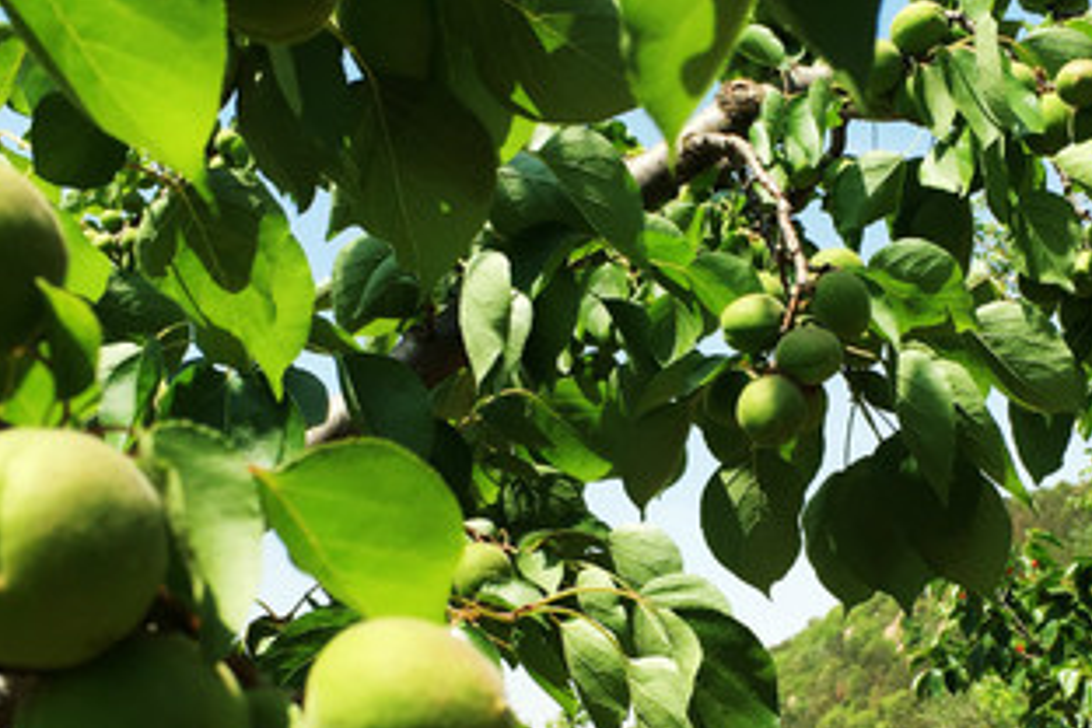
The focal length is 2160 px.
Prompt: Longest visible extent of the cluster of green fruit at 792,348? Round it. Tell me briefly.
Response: Best guess, 0.08 m.

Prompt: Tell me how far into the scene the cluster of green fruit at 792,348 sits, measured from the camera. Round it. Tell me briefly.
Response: I'd estimate 0.80 m.

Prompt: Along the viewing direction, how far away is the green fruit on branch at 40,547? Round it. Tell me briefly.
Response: I'd estimate 0.34 m.

